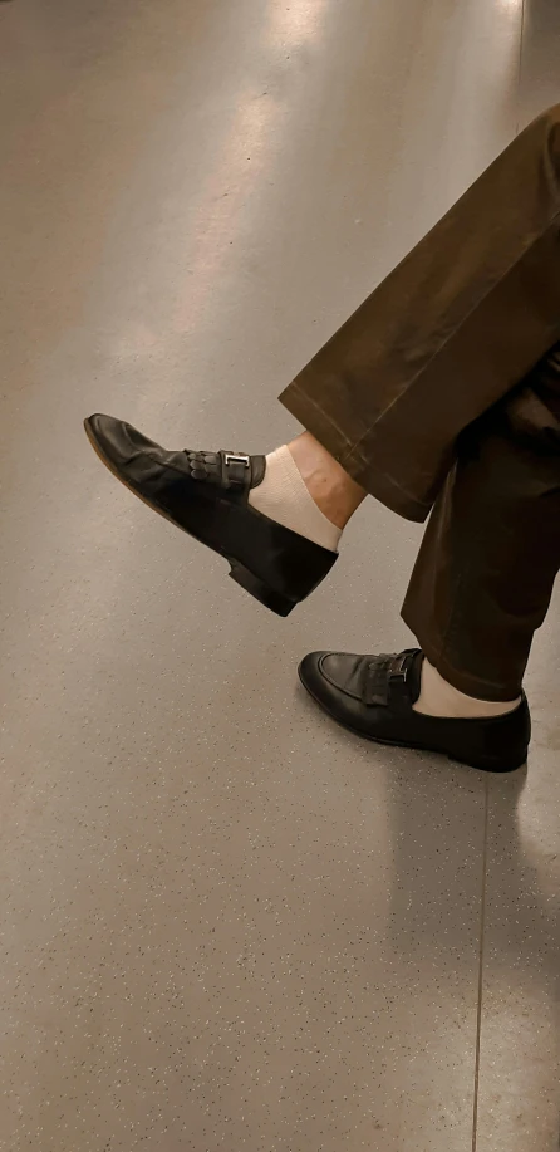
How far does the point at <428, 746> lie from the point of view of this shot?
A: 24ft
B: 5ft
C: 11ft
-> B
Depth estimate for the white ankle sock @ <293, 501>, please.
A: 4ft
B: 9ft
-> A
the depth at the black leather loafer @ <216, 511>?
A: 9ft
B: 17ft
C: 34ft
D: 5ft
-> D
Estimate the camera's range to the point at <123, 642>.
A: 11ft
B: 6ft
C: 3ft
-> B
